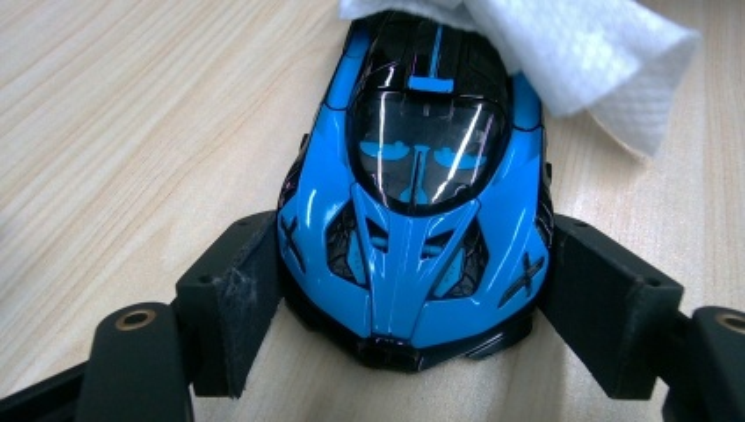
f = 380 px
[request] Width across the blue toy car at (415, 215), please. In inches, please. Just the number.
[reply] 2.3
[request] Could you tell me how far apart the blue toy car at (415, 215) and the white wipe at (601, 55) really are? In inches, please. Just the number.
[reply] 2.4
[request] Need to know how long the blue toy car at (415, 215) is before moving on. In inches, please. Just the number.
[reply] 3.3
